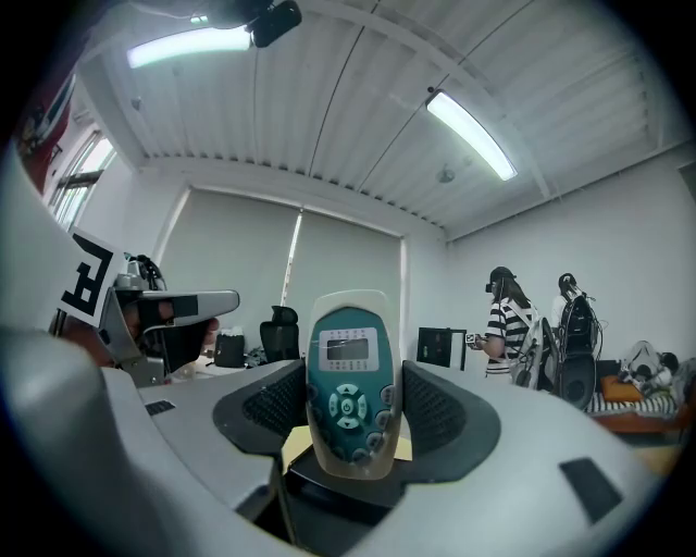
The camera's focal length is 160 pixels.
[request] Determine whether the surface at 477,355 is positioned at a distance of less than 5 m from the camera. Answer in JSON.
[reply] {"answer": true}
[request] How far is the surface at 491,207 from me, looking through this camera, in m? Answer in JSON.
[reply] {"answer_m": 2.2}
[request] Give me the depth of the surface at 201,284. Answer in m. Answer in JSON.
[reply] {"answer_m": 1.8}
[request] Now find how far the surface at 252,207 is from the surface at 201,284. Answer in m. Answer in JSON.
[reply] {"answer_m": 1.4}
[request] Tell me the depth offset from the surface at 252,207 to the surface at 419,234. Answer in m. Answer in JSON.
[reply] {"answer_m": 0.8}
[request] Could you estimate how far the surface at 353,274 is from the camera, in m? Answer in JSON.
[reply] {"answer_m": 2.6}
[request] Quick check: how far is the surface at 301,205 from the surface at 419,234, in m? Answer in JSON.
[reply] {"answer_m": 2.2}
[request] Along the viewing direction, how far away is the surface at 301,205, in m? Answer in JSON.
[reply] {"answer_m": 2.4}
